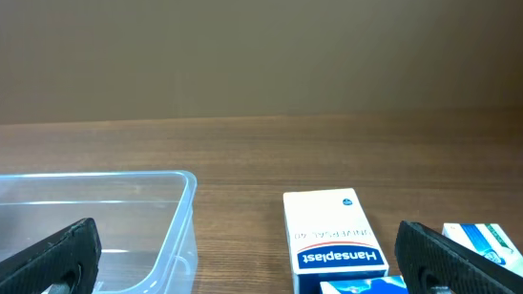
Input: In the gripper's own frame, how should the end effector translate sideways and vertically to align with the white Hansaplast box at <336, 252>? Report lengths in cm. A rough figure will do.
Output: Right 7cm, down 15cm.
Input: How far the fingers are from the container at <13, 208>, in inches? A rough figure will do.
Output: About 13in.
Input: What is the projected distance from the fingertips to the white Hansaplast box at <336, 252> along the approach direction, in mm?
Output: About 129mm.
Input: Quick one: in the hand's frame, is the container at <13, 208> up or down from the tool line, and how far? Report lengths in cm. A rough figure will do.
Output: Down 14cm.
